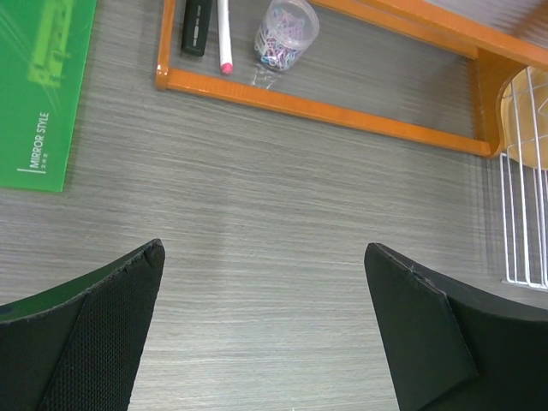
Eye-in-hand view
**Question:** Depth estimate for point <106, 294>, please. Measure in centimeters. Roughly is fine.
**Answer:** 10 centimeters.

**Question:** Need the closer of point <312, 330> and point <44, 360> to the camera.
**Answer:** Point <44, 360>.

**Question:** Of point <183, 303> and point <460, 55>, which sits deeper in the scene?
**Answer:** Point <460, 55>.

